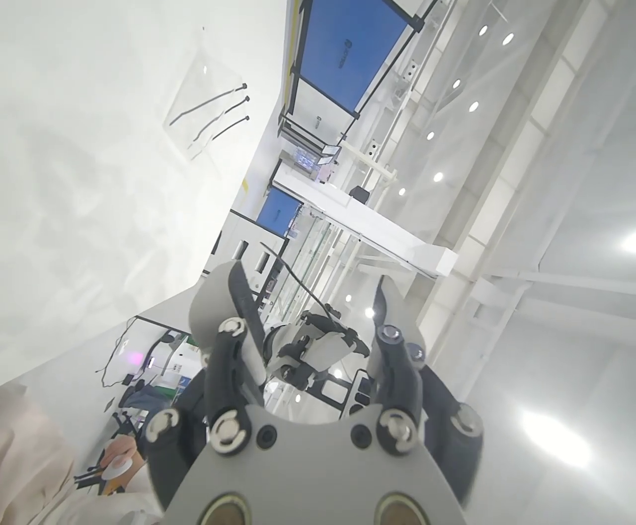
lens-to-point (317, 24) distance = 1.93m
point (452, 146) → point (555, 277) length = 2.79m
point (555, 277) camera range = 2.21m
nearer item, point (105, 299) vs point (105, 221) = point (105, 221)
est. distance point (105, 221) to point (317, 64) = 2.99m
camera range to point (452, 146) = 3.84m
